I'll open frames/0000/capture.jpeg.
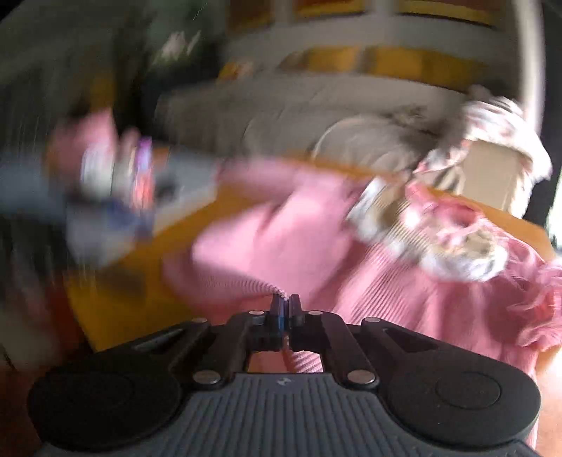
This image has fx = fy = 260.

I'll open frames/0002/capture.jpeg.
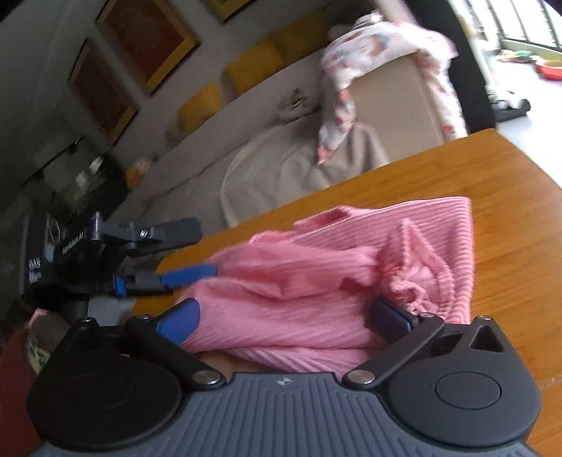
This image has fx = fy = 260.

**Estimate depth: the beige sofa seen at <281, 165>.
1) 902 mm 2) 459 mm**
1)

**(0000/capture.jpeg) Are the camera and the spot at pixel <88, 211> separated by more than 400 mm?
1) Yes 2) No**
2)

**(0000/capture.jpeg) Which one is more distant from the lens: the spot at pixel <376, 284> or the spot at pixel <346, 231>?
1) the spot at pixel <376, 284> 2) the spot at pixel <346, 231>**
2)

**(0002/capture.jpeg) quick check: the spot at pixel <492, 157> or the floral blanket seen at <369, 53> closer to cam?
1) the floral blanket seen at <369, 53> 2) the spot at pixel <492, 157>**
2)

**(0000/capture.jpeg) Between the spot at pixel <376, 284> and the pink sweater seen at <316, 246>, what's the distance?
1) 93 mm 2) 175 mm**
1)

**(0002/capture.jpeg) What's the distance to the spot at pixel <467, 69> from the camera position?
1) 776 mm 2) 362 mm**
1)

